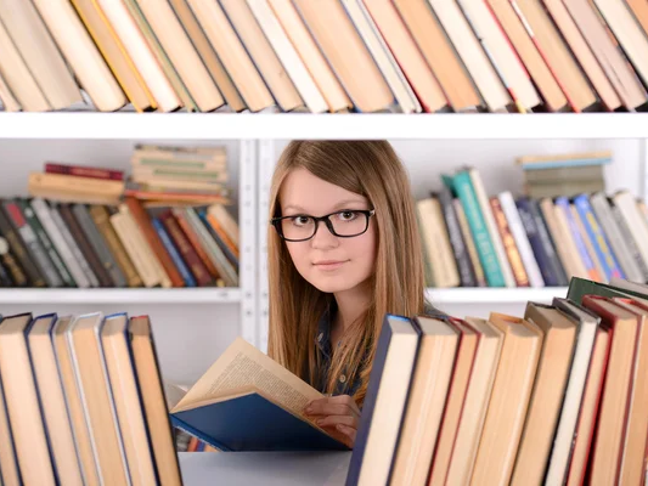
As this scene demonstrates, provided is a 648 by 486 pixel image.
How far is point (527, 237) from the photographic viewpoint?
8.04 ft

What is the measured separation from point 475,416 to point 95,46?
1.74 feet

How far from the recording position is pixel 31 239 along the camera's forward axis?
2.41 m

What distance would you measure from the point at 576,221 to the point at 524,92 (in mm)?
1752

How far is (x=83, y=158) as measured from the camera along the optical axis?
8.80ft

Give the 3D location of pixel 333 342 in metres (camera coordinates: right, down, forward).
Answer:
(0.02, 0.19, 1.49)

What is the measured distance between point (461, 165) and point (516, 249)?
1.57 feet

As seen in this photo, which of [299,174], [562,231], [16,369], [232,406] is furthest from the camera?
[562,231]

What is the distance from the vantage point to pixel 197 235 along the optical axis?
2.46 metres

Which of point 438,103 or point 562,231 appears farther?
point 562,231

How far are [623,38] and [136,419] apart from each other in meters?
0.63

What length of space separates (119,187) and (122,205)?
6cm

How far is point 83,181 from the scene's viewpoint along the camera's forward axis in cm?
244

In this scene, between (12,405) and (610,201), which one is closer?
(12,405)

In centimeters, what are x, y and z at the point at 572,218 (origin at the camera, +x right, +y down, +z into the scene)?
(78, -8, 245)

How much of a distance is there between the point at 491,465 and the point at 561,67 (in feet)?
1.35

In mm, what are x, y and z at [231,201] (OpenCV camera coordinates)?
(-312, -142, 2642)

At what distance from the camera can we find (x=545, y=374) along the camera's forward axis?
0.76 metres

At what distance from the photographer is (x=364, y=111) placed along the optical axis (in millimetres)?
798

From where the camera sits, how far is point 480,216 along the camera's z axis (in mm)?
2398

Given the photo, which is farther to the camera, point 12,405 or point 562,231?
point 562,231

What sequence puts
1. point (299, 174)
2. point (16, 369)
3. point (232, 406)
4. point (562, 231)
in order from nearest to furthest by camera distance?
1. point (16, 369)
2. point (232, 406)
3. point (299, 174)
4. point (562, 231)

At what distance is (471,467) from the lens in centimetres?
77
